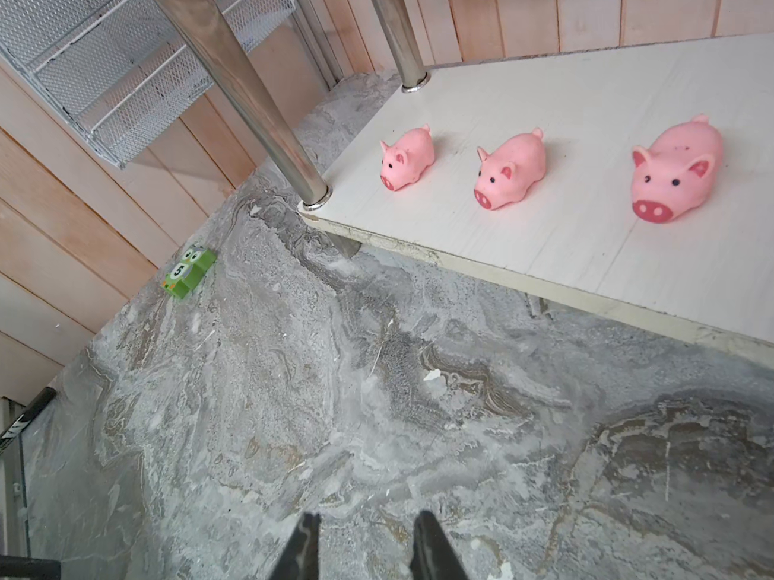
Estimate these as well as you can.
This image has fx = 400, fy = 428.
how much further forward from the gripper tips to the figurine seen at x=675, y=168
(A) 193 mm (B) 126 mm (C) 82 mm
B
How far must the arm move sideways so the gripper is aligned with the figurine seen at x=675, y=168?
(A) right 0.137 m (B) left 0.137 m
A
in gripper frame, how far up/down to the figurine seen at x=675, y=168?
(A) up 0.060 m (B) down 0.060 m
A
